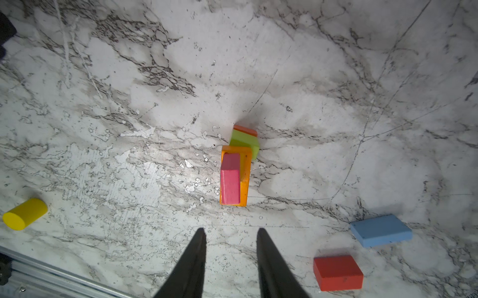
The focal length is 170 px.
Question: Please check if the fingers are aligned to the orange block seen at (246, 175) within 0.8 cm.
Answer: no

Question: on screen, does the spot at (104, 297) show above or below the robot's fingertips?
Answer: In the picture, the spot at (104, 297) is below the robot's fingertips.

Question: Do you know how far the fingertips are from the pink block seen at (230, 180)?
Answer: Around 4.2 cm to the pink block seen at (230, 180).

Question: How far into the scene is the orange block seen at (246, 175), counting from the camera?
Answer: Approximately 16.1 cm.

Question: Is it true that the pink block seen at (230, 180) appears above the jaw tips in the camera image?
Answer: Yes.

